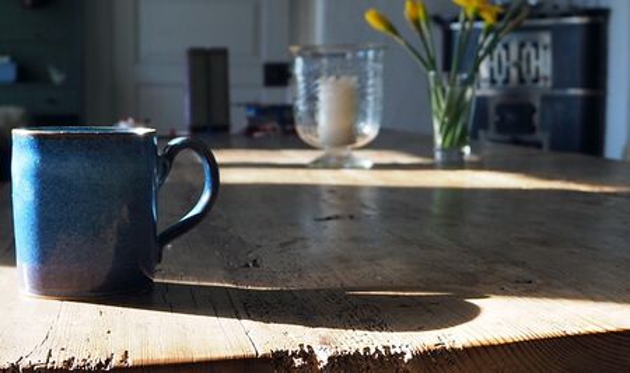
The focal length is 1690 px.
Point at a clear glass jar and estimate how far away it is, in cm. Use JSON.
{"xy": [338, 100], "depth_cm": 301.2}
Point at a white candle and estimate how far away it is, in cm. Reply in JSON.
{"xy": [338, 111], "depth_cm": 301.6}
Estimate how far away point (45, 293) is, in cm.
165.8
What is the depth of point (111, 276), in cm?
165.5
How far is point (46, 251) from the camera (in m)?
1.645
